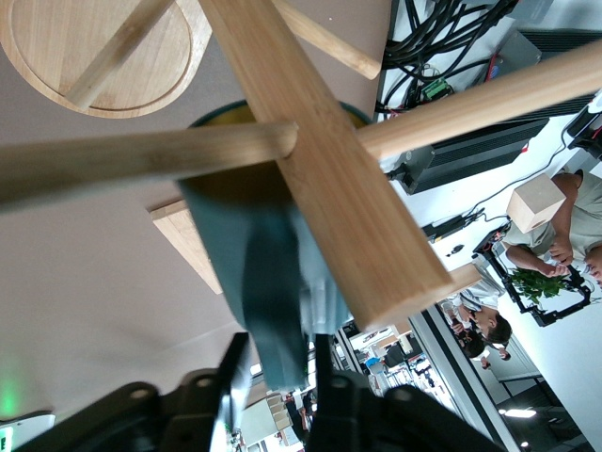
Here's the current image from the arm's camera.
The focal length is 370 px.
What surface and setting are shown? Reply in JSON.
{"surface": "plain brownish-grey tabletop", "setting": "indoor workspace with electronics and people"}
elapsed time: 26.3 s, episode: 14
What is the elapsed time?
26.3 s
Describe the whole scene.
A gripper's dark fingers are at the bottom of a tilted view, close to a blue-green cup-like object. Wooden pieces, including round rods, a thick bar and a round board, are in front of and around it. Black cables, dark electronic boxes and several people are visible on the right side of the room.
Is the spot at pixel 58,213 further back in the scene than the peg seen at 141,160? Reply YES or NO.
YES
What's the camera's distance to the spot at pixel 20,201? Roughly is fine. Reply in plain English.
I'd say 2 in.
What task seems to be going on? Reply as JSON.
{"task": "gripping or handling a blue-green cup-like object near wooden pieces"}
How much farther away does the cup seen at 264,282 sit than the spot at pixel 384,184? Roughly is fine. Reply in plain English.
That's about 1 in.
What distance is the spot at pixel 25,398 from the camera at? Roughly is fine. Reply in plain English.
About 34 in from the camera.
